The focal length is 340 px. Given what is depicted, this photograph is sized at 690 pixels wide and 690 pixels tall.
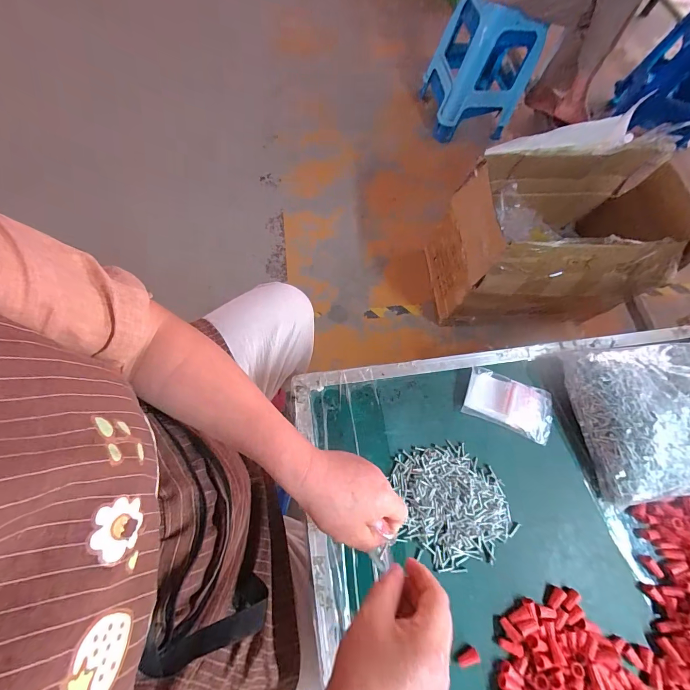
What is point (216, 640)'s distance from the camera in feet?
1.073

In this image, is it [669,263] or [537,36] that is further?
[537,36]

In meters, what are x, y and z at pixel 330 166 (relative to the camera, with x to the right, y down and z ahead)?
(-0.077, -0.899, 1.672)

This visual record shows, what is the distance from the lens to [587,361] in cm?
50.8

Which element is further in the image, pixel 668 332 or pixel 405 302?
pixel 405 302

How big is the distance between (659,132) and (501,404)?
1.234m

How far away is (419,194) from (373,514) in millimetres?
1537

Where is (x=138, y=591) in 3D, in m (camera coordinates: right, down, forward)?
(-0.126, 0.149, 0.209)

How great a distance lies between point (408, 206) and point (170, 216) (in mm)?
1110

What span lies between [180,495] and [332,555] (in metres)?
0.203

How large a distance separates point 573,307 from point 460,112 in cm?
111.8

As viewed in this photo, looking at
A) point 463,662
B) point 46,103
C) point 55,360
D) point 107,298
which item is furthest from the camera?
point 46,103

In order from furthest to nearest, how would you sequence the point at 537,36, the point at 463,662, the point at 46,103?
the point at 537,36 → the point at 46,103 → the point at 463,662

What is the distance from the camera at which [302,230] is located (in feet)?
5.030

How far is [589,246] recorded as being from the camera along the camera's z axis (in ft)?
3.249

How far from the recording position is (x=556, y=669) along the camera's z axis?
15.35 inches

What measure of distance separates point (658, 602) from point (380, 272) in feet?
4.073

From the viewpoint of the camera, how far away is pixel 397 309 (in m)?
1.374

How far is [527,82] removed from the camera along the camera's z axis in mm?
1602

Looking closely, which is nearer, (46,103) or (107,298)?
(107,298)

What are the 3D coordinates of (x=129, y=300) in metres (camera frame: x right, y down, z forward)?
(-0.178, -0.037, 0.270)

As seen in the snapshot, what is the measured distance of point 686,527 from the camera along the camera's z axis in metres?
0.461

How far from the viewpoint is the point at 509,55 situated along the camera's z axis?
4.956ft
